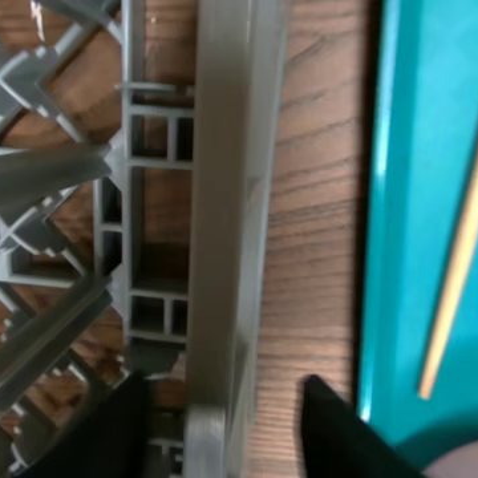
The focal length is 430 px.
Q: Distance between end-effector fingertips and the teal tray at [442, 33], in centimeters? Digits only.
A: 14.5
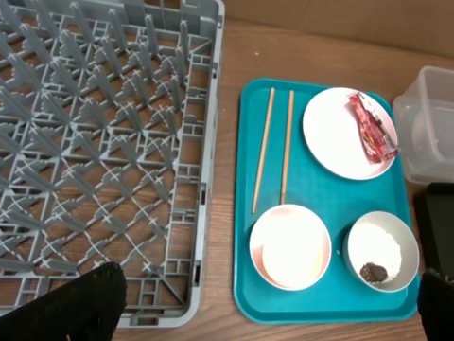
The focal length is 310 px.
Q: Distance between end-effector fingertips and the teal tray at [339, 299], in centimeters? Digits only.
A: 42.3
